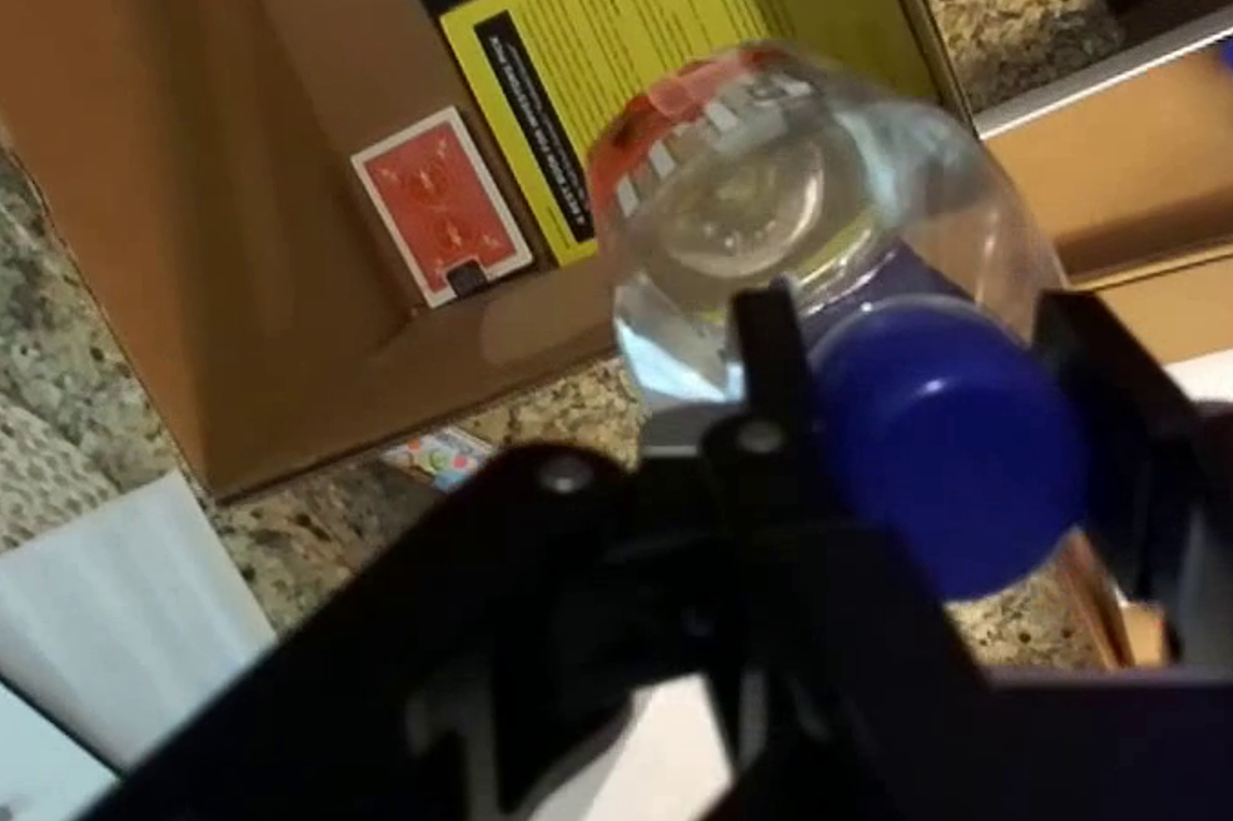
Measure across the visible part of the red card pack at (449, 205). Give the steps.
Real size ≈ 6.3 cm
Edges: (392, 236), (492, 183)
Apparent size = √((492 - 392)² + (236 - 183)²) = 113 px
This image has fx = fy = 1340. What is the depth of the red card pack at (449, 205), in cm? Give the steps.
Distance from the camera = focal length · real size / apparent size = 1340 · 6.3 / 113 = 74.7 cm
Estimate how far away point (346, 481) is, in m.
0.742
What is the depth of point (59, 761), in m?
0.693
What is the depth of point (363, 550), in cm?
71.7
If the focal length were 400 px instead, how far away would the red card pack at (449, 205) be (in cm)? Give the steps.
Distance from the camera = focal length · real size / apparent size = 400 · 6.3 / 113 = 22.3 cm
